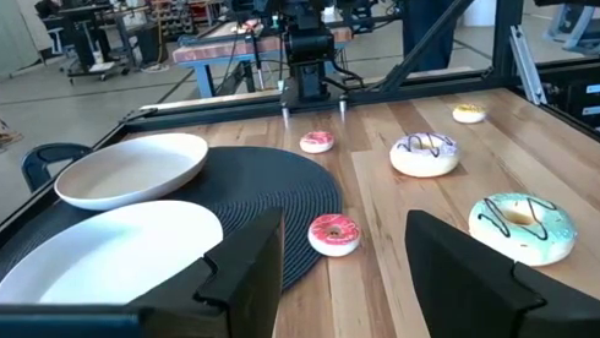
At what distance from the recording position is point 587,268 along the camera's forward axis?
0.986 feet

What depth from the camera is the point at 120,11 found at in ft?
15.395

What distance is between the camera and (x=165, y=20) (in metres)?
4.779

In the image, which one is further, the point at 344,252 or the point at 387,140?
the point at 387,140

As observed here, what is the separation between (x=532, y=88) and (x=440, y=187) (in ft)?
1.088

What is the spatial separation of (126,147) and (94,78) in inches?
215.76

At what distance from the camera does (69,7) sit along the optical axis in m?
4.595

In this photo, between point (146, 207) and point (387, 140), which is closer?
point (146, 207)

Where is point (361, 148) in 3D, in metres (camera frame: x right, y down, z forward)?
(0.089, -0.029, 0.564)

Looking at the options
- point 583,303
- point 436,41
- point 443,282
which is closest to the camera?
point 583,303

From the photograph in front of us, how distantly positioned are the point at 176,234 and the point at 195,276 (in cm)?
37.5

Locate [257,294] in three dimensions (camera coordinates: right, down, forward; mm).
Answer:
(-8, 23, 74)

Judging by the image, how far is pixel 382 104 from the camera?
0.722m

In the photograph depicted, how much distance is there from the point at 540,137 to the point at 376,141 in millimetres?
220

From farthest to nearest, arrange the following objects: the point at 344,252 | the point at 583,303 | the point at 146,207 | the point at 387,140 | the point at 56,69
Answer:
the point at 56,69
the point at 387,140
the point at 146,207
the point at 344,252
the point at 583,303

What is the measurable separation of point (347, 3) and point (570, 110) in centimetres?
47.6

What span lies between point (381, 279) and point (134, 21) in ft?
17.334

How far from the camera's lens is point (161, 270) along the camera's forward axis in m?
0.378

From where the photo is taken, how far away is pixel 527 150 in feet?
1.604

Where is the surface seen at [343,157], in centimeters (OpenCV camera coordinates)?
(6.1, -1.6, 54.8)

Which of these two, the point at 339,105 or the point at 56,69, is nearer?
the point at 339,105

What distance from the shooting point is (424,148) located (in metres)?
0.482

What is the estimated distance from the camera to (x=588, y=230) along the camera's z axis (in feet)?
1.111
